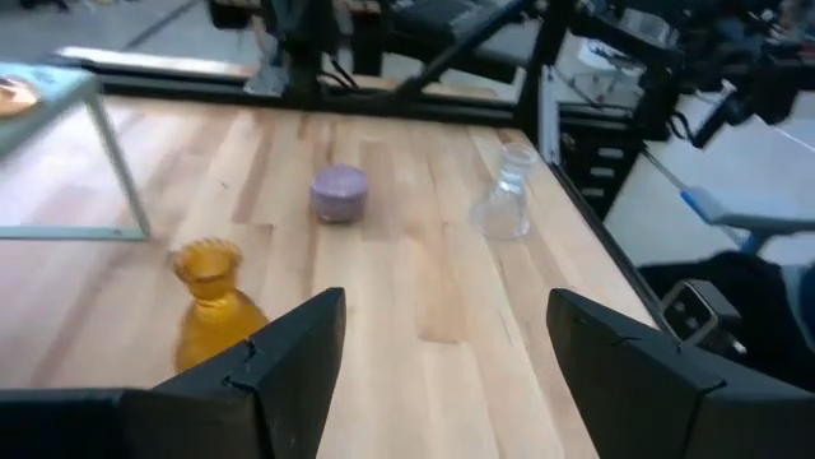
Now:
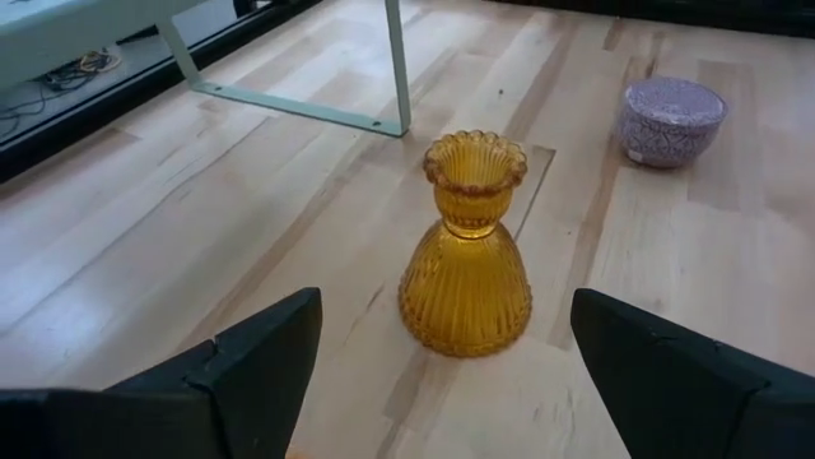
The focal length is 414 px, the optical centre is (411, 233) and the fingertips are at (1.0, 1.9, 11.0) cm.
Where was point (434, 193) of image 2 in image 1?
[185, 284]
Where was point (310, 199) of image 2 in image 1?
[65, 314]
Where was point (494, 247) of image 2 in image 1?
[237, 306]
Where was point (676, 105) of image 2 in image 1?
[341, 183]
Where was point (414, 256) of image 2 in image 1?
[180, 331]
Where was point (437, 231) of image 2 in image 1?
[193, 308]
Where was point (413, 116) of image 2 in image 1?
[150, 221]
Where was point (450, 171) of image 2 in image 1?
[193, 269]
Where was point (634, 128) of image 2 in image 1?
[319, 202]
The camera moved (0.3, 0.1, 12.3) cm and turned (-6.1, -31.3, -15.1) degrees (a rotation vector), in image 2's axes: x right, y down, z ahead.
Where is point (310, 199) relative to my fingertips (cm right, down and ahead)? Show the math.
Same point in image 1: (65, 314)
Lens distortion: small, but there's too little parallax to triangulate reliably
Depth ≈ 27.5 cm
Right of the camera = (x - centre x) * depth / focal length = (310 - 411) * 27.5 / 414 = -6.7 cm
Down from the camera = (y - centre y) * depth / focal length = (199 - 233) * 27.5 / 414 = -2.3 cm
From the fingertips = (right, down, depth) - fingertips = (-6.7, -2.3, 27.5) - (1.0, 1.9, 11.0) = (-7.7, -4.2, 16.5) cm
Would the fingertips close on that exact spot? no
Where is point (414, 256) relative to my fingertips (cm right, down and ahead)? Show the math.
Same point in image 1: (180, 331)
Lens distortion: small
With the camera's turn undone = (180, 331) rotated by (6.1, 31.3, 15.1) degrees = (417, 248)
Disparity in y = 248 - 256 = -8 px, too small to triangulate
Depth ≈ 19.9 cm
Right of the camera = (x - centre x) * depth / focal length = (414 - 411) * 19.9 / 414 = 0.1 cm
Down from the camera = (y - centre y) * depth / focal length = (256 - 233) * 19.9 / 414 = 1.1 cm
From the fingertips = (right, down, depth) - fingertips = (0.1, 1.1, 19.9) - (1.0, 1.9, 11.0) = (-0.9, -0.8, 8.9) cm
Would the fingertips close on that exact spot? no
